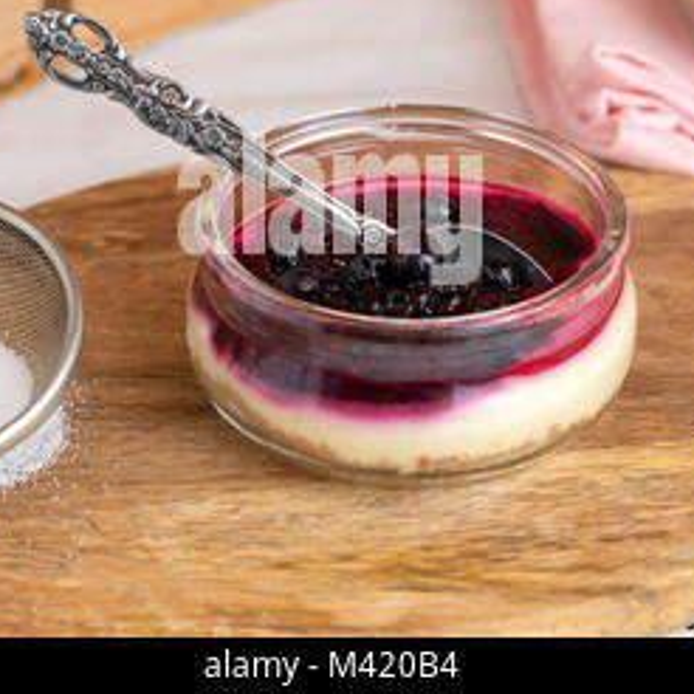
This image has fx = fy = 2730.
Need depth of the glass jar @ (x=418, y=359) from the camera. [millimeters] Around 538 mm.
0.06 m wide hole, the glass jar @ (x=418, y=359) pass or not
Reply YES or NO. NO
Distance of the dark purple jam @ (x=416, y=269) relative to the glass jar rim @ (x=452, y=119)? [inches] That's roughly 2.6 in.
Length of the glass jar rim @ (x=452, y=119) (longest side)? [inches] Looks like 3.6 in.
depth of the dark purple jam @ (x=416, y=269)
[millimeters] Approximately 555 mm.
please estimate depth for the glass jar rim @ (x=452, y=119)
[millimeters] Around 610 mm.
